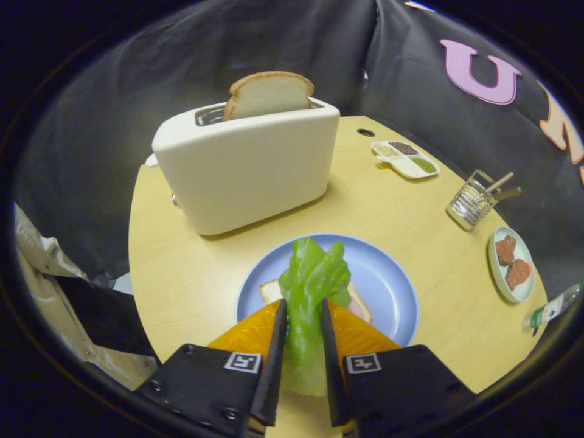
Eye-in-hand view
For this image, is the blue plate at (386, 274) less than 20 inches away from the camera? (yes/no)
yes
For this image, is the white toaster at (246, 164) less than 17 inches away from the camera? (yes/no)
yes
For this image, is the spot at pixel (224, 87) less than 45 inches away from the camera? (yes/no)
yes
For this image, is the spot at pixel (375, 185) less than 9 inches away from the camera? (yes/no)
no
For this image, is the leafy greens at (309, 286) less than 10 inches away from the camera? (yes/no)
yes
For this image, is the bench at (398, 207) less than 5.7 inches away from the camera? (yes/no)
no
